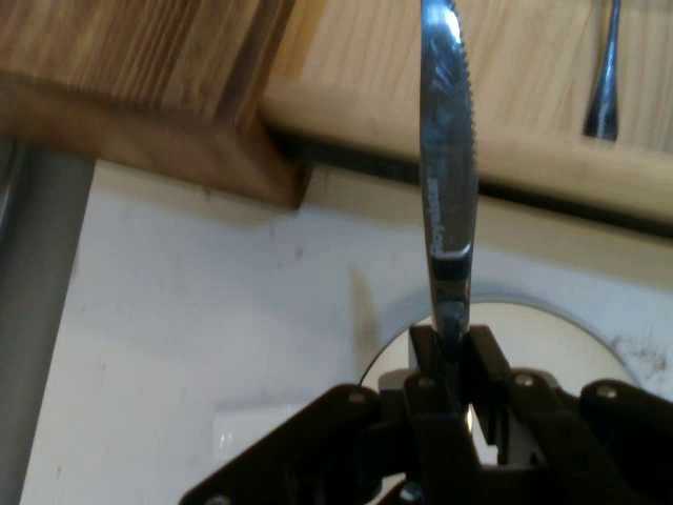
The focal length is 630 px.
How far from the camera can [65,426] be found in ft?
1.53

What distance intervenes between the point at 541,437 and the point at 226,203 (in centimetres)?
40.6

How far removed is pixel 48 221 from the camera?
52.2cm

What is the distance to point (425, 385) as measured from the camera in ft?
0.45

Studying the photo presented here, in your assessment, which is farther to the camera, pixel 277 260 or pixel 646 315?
pixel 277 260

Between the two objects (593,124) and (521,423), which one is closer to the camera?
(521,423)

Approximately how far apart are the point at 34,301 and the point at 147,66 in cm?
24.3

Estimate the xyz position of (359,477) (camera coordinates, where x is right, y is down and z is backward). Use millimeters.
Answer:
(5, 47, -132)

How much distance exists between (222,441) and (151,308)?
118 mm

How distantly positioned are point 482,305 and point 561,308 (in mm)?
56

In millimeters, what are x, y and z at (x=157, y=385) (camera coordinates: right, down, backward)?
(-130, 97, -461)

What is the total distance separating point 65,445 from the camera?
0.46 m

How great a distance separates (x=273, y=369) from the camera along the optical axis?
447 mm

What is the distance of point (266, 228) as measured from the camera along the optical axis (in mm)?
478

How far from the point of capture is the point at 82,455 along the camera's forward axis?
0.46m

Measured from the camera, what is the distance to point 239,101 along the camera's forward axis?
342 mm

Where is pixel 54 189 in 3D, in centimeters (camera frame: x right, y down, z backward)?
(-23.3, -5.1, -52.9)

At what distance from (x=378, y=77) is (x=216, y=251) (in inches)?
7.01

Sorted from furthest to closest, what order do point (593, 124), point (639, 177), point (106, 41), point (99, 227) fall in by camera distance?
point (99, 227)
point (593, 124)
point (106, 41)
point (639, 177)

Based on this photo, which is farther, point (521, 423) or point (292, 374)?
point (292, 374)

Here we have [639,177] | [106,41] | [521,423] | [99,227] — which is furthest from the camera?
[99,227]

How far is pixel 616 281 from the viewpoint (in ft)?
1.36

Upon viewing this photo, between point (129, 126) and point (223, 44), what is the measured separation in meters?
0.09
